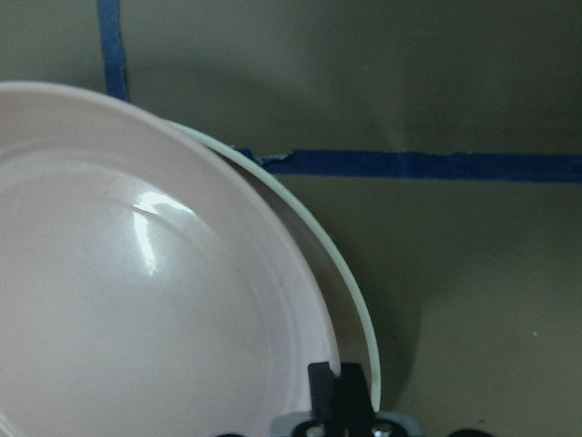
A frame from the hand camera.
Need depth of the crescent seen at (352, 283) from the camera. (in cm) No need to be exact. Digits only.

17

Checking: how far is the spot at pixel (279, 372) from my camera right now, in cm? No need to be exact. Digits only.

18

Distance of the spot at pixel (396, 278) from the lens, in cm? No need to be exact. Digits only.

18

